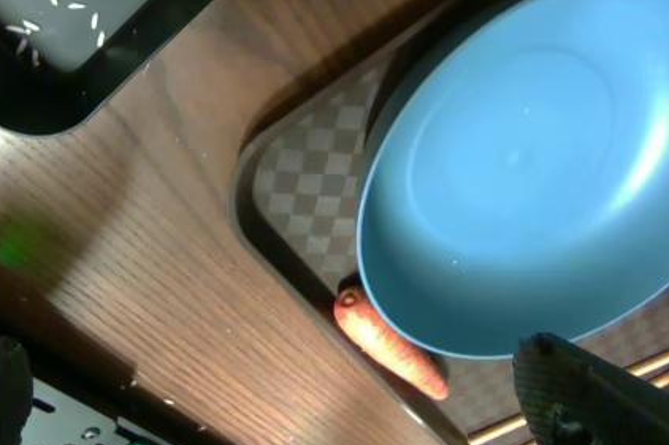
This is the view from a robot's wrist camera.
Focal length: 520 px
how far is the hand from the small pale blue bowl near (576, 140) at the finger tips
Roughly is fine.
About 0.24 meters.
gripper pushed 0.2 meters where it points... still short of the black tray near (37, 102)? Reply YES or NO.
NO.
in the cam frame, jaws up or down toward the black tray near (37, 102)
Up.
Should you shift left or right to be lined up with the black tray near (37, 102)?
Left.
